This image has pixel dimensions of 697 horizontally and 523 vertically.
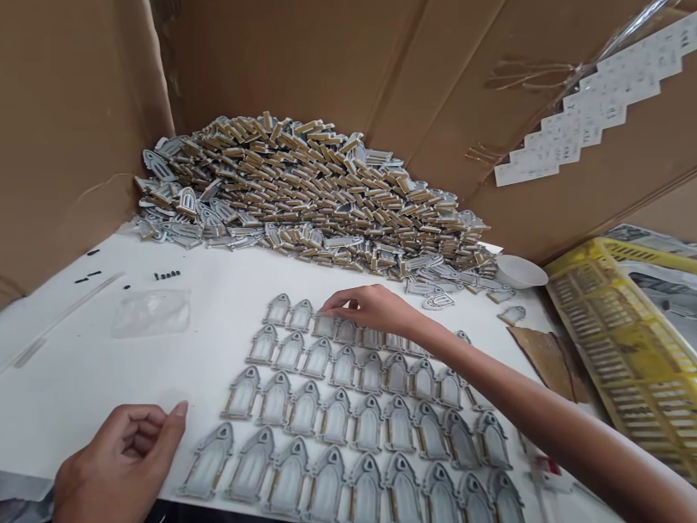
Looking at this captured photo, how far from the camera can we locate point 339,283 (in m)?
0.52

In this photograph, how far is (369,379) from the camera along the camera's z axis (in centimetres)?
37.0

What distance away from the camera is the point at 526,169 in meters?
0.51

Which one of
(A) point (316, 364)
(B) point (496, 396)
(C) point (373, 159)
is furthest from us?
(C) point (373, 159)

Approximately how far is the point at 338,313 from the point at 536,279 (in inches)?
19.21

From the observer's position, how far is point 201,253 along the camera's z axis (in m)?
0.48

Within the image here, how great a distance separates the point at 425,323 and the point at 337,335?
0.15m

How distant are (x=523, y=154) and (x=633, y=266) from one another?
1.106 feet

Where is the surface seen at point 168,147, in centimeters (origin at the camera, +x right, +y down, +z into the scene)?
(-34.5, -28.8, 50.0)

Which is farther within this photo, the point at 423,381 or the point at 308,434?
the point at 423,381

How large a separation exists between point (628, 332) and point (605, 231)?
0.26 m

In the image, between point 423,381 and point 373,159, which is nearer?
point 423,381

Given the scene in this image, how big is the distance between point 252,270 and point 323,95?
1614mm

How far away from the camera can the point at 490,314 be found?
559mm

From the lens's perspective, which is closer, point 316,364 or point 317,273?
point 316,364

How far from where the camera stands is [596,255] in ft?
1.85

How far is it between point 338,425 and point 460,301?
383mm

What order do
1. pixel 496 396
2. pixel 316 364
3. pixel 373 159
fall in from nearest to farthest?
pixel 496 396, pixel 316 364, pixel 373 159

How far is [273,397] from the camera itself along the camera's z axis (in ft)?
1.03

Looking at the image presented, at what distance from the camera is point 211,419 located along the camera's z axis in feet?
0.91

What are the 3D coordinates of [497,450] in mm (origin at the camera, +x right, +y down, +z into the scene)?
(184, 315, 339)

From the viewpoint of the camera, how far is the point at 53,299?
1.118ft

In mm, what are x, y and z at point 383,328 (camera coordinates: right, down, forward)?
(43, 115, 343)
